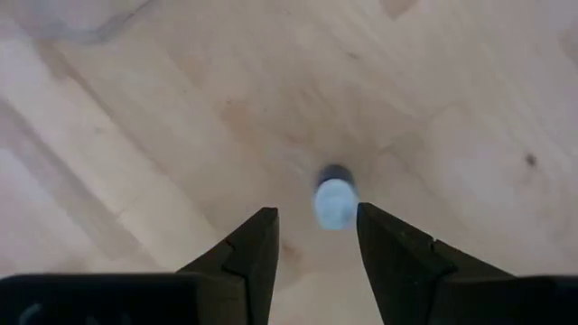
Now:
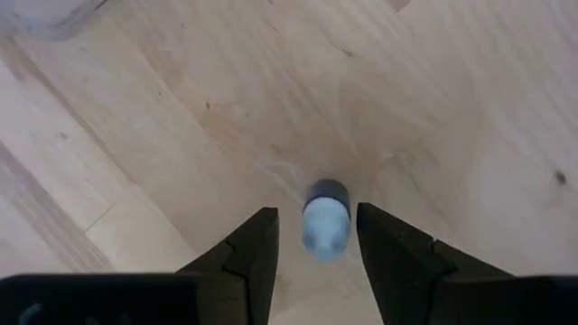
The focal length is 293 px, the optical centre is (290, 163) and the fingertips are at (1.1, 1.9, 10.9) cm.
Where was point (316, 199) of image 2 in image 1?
[327, 180]
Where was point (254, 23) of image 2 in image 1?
[271, 30]
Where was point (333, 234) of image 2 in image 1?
[343, 207]
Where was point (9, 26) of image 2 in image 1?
[50, 35]
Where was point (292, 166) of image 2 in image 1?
[304, 153]
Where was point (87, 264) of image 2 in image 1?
[118, 245]
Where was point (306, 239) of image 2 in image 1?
[320, 212]
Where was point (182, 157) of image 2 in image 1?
[206, 148]
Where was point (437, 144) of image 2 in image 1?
[428, 133]
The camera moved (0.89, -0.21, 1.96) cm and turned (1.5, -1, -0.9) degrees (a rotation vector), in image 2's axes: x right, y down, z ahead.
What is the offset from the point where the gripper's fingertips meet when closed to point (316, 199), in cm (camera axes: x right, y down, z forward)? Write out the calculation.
Same point in image 1: (327, 180)
Lens distortion: small
Without the rotation = (327, 180) rotated by (-1.5, 1, 0.9) degrees = (332, 188)
Disparity in x = 332 - 316 = 16 px
Pixels from centre = 332 - 290 = 42 px
Depth = (focal length * move right - pixels from centre * move ahead) / disparity = (293 * 0.89 - 42 * 1.96) / 16 = (260.77 - 82.32) / 16 = 178.45 / 16 = 11.2 cm
Right of the camera = (x - centre x) * depth / focal length = (316 - 290) * 11.2 / 293 = 1.0 cm
Down from the camera = (y - centre y) * depth / focal length = (199 - 163) * 11.2 / 293 = 1.4 cm
From the fingertips = (right, down, depth) - fingertips = (1.0, 1.4, 11.2) - (1.1, 1.9, 10.9) = (-0.1, -0.5, 0.3) cm
Between the fingers? yes
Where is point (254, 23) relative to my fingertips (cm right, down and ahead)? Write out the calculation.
Same point in image 1: (271, 30)
Lens distortion: small
Without the rotation = (271, 30) rotated by (-1.5, 1, 0.9) degrees = (278, 39)
Disparity in x = 278 - 254 = 24 px
Pixels from centre = 278 - 290 = -12 px
Depth = (focal length * move right - pixels from centre * move ahead) / disparity = (293 * 0.89 - (-12) * 1.96) / 24 = (260.77 - (-23.52)) / 24 = 284.29 / 24 = 11.8 cm
Right of the camera = (x - centre x) * depth / focal length = (254 - 290) * 11.8 / 293 = -1.4 cm
Down from the camera = (y - centre y) * depth / focal length = (23 - 163) * 11.8 / 293 = -5.6 cm
From the fingertips = (right, down, depth) - fingertips = (-1.4, -5.6, 11.8) - (1.1, 1.9, 10.9) = (-2.5, -7.5, 0.9) cm
Between the fingers? no
